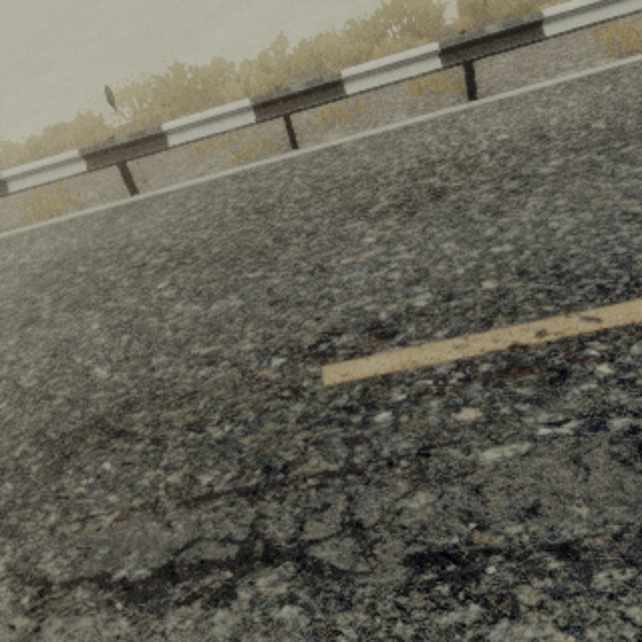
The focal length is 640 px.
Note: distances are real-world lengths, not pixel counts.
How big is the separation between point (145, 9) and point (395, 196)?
18.4 meters

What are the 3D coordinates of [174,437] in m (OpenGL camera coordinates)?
(-0.95, -0.73, -4.12)

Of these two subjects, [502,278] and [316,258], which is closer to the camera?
[502,278]

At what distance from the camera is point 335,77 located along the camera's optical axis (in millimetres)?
6507

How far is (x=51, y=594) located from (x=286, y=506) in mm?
1351

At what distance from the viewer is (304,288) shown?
4994 millimetres

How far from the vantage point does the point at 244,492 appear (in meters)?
3.72

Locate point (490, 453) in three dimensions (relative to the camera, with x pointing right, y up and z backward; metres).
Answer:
(0.84, -0.66, -3.61)

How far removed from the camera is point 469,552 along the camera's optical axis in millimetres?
3256

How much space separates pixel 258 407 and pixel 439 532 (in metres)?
1.33

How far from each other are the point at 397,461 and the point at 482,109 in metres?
4.45

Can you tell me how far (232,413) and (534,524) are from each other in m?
1.79

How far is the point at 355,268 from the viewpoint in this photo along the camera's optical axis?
505 cm

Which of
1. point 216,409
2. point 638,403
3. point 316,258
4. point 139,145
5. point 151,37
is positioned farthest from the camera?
point 151,37

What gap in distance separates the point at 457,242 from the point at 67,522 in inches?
130

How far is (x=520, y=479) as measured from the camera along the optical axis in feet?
11.4

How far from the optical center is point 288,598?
128 inches

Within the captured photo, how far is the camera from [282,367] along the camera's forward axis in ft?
14.4

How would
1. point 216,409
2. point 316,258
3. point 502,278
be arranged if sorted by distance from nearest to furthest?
1. point 216,409
2. point 502,278
3. point 316,258

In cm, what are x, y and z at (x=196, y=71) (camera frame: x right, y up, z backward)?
(-187, 376, -913)

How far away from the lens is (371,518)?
3.47 meters

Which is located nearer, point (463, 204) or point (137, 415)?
point (137, 415)

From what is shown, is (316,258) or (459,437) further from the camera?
(316,258)
